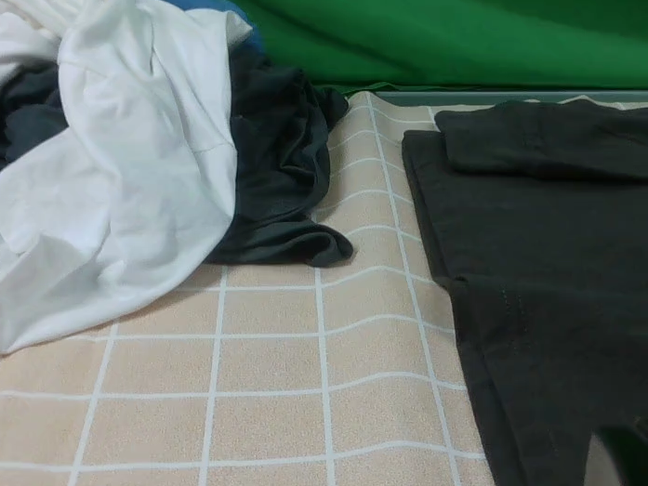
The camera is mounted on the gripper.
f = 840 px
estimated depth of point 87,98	43.9 centimetres
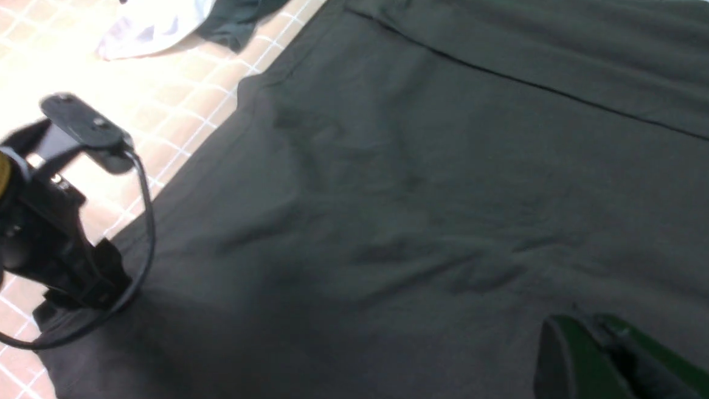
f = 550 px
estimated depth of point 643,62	47.7 centimetres
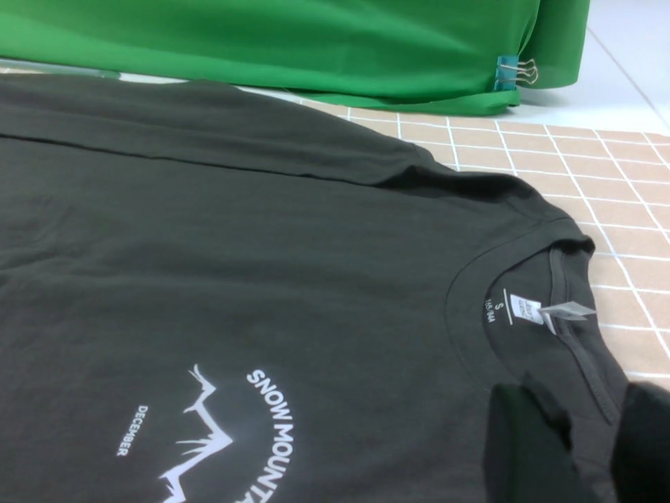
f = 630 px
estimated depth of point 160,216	43.7 centimetres
